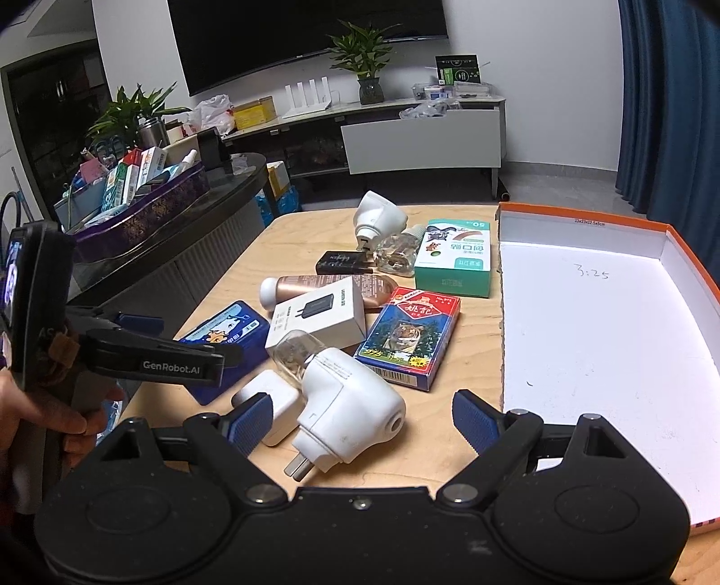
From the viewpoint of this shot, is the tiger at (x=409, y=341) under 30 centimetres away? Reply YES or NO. YES
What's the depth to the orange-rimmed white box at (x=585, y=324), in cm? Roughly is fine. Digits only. 25
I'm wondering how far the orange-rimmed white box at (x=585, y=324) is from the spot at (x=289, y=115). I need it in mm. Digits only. 1583
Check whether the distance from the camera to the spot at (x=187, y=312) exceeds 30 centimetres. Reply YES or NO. YES
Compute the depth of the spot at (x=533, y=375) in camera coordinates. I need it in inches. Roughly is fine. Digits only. 9
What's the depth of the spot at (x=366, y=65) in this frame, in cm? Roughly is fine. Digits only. 112
